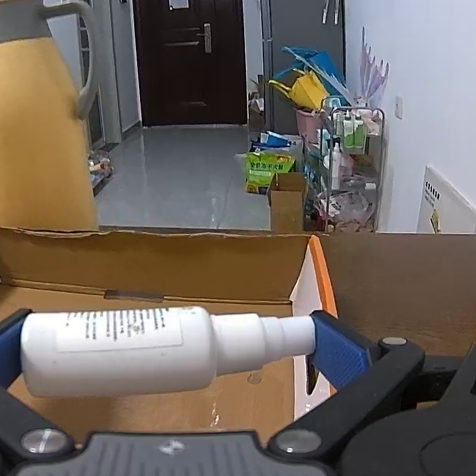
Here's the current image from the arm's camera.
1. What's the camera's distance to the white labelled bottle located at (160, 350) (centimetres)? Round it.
11 centimetres
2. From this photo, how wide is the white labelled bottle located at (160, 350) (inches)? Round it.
1 inch
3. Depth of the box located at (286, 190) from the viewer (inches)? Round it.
81 inches
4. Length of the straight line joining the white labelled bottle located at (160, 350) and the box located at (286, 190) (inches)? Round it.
79 inches
